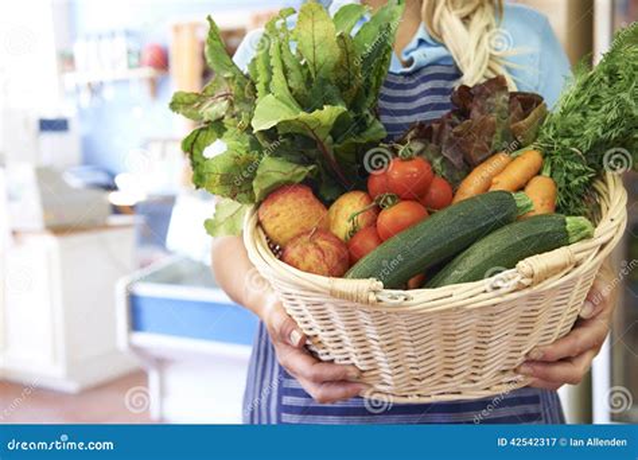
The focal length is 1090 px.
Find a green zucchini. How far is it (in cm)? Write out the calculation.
Position in the image: (439, 237)
Endpoints: (346, 277), (526, 195)
Size in the image = sqrt((526 - 346)^2 + (277 - 195)^2) = 198 px
Real size: about 20.6 cm
Distance = focal length * real size / size in the image = 1090 * 20.6 / 198 = 113.4 cm
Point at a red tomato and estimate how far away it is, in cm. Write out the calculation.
Position in the image: (399, 218)
Endpoints: (377, 230), (424, 207)
Size in the image = sqrt((424 - 377)^2 + (230 - 207)^2) = 52 px
Real size: about 5.6 cm
Distance = focal length * real size / size in the image = 1090 * 5.6 / 52 = 117.4 cm
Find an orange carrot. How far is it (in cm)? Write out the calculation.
Position in the image: (482, 176)
Endpoints: (452, 202), (508, 155)
Size in the image = sqrt((508 - 452)^2 + (202 - 155)^2) = 73 px
Real size: about 8.1 cm
Distance = focal length * real size / size in the image = 1090 * 8.1 / 73 = 120.9 cm
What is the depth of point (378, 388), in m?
1.189
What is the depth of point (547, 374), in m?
1.185
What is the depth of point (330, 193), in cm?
125.9
